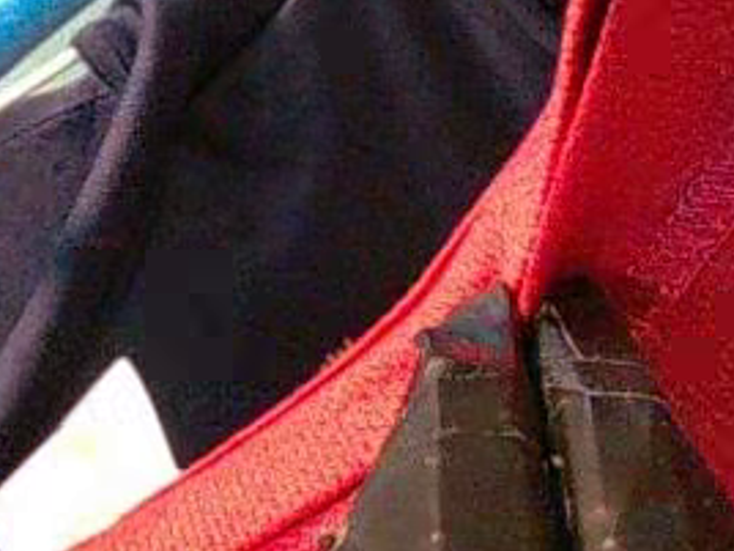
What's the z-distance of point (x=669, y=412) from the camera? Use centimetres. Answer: That's 8 cm.
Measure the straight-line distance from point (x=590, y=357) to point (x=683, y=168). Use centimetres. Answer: It's about 2 cm.
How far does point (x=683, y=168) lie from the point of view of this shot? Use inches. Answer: Looks like 4 in.
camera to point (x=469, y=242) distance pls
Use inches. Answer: About 5 in from the camera.
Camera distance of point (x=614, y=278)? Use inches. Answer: Maybe 4 in.
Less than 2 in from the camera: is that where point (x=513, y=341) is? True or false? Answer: false
